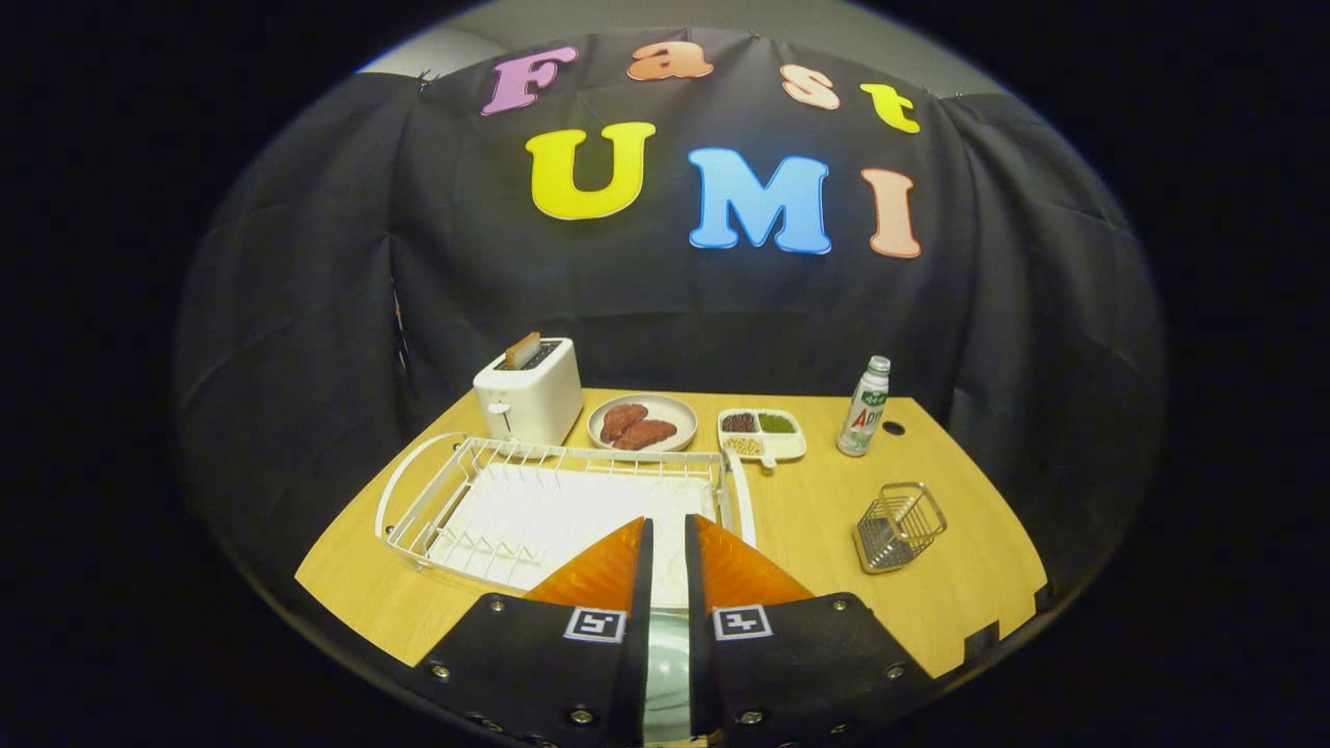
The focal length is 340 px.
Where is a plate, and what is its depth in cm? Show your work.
Pixel: (667, 408)
Edge pixels: (587, 423), (696, 423)
Size in the image = 696 − 587 = 109 px
Physical size ≈ 20.6 cm
Distance from the camera = focal length × physical size / size in the image = 340 × 20.6 / 109 = 64.3 cm
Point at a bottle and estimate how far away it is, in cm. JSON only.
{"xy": [870, 393], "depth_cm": 48.7}
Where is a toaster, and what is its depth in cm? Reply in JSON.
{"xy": [528, 396], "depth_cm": 47.9}
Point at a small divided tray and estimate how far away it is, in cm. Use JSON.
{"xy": [764, 445], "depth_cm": 57.0}
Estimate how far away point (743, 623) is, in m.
0.061
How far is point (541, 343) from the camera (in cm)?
64.6
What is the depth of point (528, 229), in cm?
72.8
